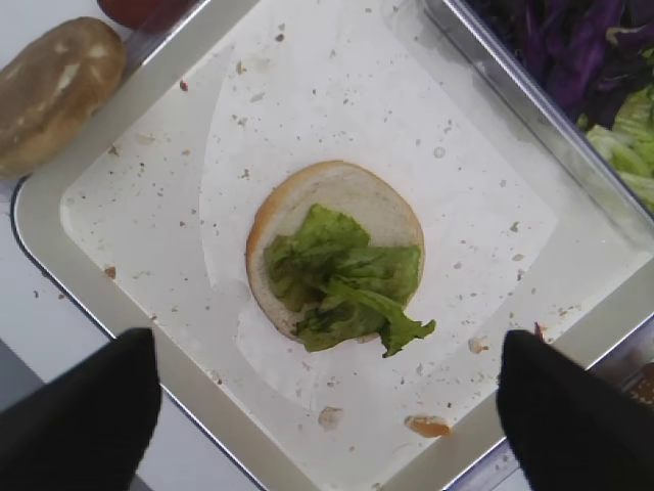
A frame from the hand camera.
gripper advance needed to reach the bun halves at (353, 199):
14 cm
the purple cabbage at (572, 46) sideways distance from gripper:
right 11 cm
the tray at (92, 297) separation from fingertips:
18 cm
gripper line to the purple cabbage at (572, 46), vertical (wrist cam):
up 7 cm
the purple cabbage at (572, 46) forward offset from the fingertips along the gripper's pointing direction:
15 cm
